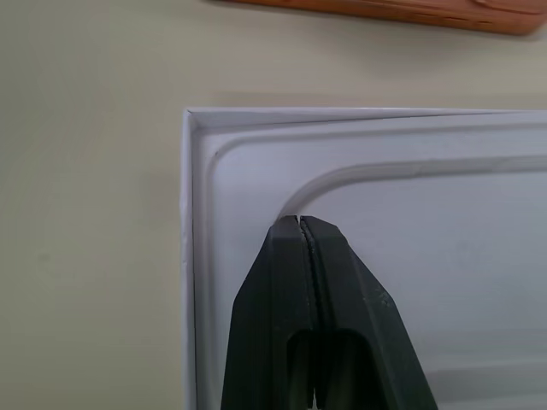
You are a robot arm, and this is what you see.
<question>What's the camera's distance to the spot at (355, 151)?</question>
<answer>Roughly 110 millimeters.</answer>
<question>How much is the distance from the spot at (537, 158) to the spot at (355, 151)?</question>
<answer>Roughly 62 millimeters.</answer>
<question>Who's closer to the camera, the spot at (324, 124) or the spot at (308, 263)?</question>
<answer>The spot at (308, 263).</answer>
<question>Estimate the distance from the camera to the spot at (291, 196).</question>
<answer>Roughly 105 millimeters.</answer>
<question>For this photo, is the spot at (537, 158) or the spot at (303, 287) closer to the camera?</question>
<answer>The spot at (303, 287).</answer>
